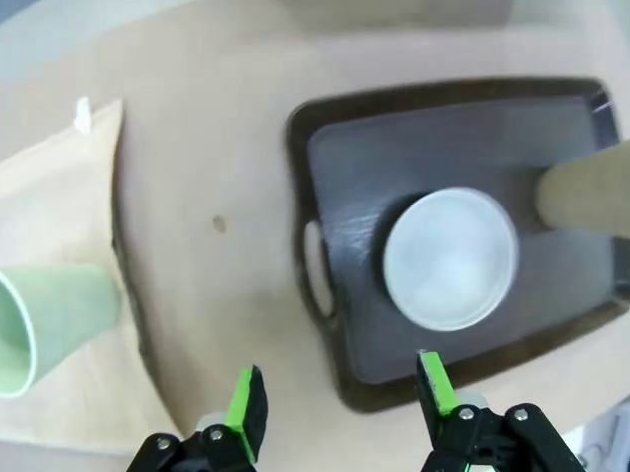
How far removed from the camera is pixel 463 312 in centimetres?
31.3

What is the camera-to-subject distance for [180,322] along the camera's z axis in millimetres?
312

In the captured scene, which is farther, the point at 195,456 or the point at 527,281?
the point at 527,281

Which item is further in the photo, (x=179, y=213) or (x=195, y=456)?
(x=179, y=213)

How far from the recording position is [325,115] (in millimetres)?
323

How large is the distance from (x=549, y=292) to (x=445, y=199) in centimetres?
16.8

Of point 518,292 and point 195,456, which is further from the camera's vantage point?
point 518,292

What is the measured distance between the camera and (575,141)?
31.9 cm

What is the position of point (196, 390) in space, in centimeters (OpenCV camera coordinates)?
(-11.4, 14.9, 31.7)

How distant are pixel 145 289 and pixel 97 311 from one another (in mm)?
58

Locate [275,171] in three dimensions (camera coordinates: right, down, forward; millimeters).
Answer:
(-35, -58, 322)

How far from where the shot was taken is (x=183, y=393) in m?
0.315

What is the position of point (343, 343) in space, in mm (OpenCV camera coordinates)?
(27, 102, 335)

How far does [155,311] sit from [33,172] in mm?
181

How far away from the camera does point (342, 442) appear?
1.146ft

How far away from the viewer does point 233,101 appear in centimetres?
31.2

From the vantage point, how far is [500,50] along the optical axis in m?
0.327

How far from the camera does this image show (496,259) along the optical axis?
31.3 centimetres

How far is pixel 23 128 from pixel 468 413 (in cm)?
41.5

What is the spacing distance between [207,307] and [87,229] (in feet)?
0.441

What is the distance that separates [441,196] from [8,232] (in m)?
0.412
